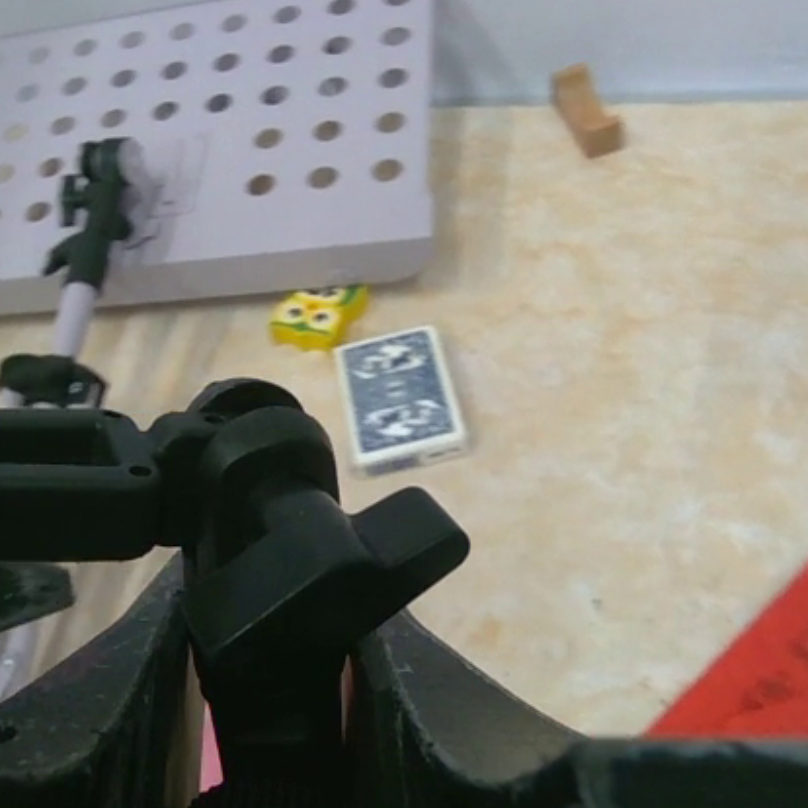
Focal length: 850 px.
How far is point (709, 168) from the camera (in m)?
0.569
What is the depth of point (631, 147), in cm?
59.9
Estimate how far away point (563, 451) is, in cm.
48.0
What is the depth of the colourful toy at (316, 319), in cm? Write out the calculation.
Physical size ≈ 6.1 cm
Opposite edges: (269, 325), (360, 315)
Size in pixels = √((360 - 269)² + (325 - 315)²) = 92 px
Distance from the camera = focal length × physical size / size in pixels = 850 × 6.1 / 92 = 56.4 cm
